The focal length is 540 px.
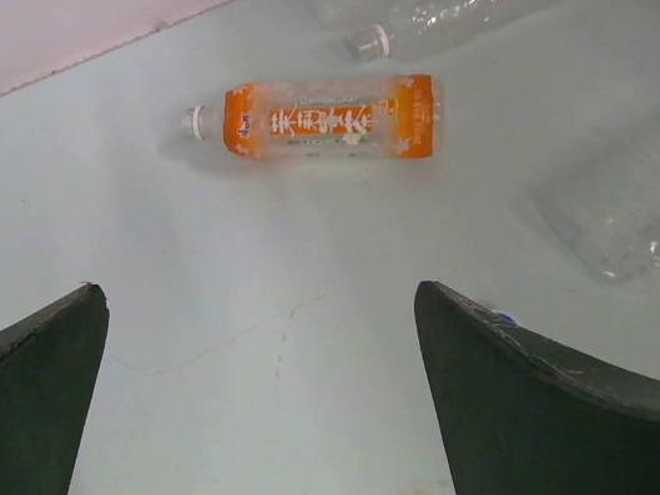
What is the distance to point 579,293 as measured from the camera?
0.39 m

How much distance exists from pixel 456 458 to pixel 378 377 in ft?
0.83

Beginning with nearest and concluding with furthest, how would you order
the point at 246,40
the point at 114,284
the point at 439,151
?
the point at 114,284 < the point at 439,151 < the point at 246,40

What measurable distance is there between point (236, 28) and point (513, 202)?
35.6 centimetres

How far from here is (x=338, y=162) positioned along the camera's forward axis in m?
0.47

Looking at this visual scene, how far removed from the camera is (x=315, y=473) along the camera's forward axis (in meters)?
0.34

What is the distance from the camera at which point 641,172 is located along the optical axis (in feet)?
1.41

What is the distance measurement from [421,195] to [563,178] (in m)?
0.11

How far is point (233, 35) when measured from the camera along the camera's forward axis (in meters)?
0.57

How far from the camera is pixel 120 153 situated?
19.89 inches

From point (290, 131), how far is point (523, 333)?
347 millimetres

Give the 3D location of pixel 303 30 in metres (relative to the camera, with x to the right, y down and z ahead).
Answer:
(-0.029, -0.231, 0.563)

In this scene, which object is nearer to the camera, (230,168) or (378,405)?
(378,405)

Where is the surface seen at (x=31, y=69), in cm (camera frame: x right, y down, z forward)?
(-35.3, -21.2, 58.9)

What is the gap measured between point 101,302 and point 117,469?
0.890ft

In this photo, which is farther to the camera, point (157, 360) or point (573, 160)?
point (573, 160)

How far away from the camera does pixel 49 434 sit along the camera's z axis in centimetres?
10.6

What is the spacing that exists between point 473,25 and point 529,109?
4.12 inches

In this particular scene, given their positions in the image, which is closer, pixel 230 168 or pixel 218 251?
pixel 218 251

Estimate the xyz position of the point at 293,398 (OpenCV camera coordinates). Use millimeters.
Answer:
(-26, 103, 370)

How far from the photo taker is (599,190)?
1.398 ft

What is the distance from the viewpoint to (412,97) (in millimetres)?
411

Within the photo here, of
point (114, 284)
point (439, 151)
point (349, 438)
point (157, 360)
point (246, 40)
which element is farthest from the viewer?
point (246, 40)
